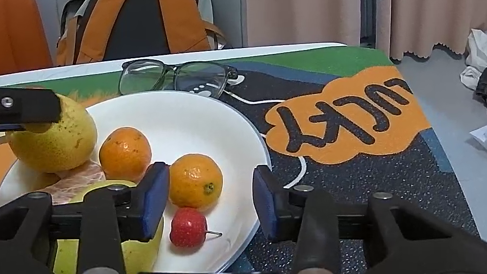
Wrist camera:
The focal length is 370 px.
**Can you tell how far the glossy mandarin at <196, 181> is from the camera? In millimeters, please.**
227 millimeters

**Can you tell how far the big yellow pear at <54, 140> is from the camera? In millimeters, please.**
240 millimeters

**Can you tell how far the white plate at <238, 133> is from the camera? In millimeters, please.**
261 millimeters

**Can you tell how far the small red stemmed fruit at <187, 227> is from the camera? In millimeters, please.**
210 millimeters

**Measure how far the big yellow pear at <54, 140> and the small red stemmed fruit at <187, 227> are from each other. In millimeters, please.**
111 millimeters

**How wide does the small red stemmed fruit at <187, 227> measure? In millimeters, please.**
24 millimeters

